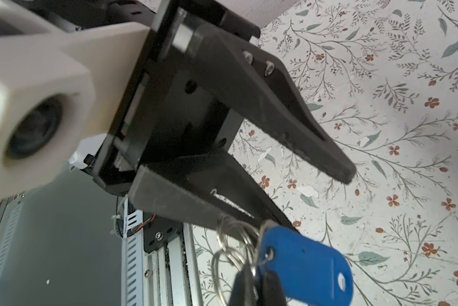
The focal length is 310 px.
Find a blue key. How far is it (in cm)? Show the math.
Pixel: (302, 271)
Endpoints: (294, 299), (319, 242)
Size in the image = √((319 − 294)² + (299 − 242)²) = 62 px
Physical size ≈ 2.3 cm
Distance = focal length × physical size / size in the image = 310 × 2.3 / 62 = 11.5 cm
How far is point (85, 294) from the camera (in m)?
0.500
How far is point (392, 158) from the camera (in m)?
0.384
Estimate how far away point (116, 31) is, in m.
0.121
